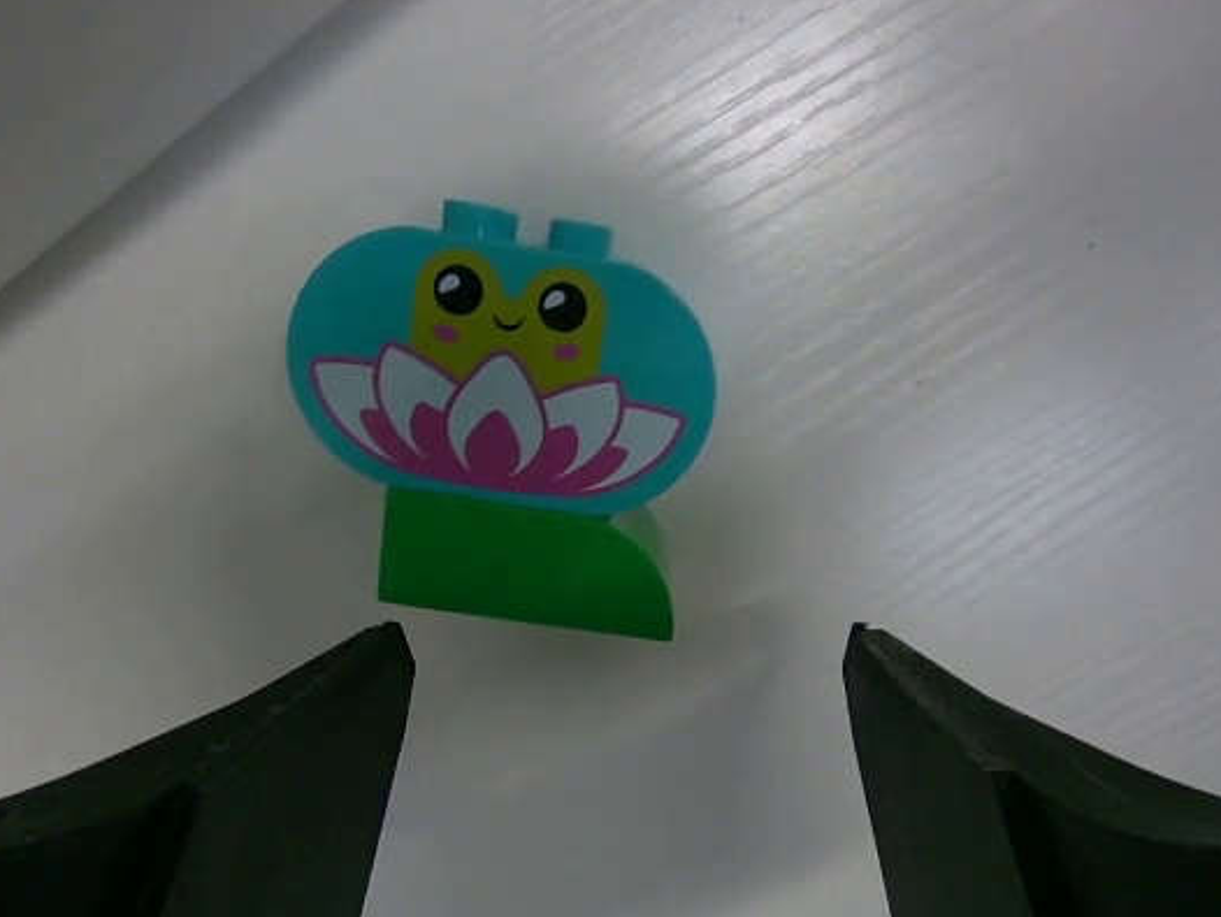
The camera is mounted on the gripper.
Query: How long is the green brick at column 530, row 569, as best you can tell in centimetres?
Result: ~4.5 cm
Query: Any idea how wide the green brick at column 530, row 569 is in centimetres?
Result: ~1.9 cm
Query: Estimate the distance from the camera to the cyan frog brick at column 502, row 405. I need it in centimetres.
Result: ~13.6 cm
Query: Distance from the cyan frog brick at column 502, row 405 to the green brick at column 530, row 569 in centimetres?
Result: ~2.7 cm
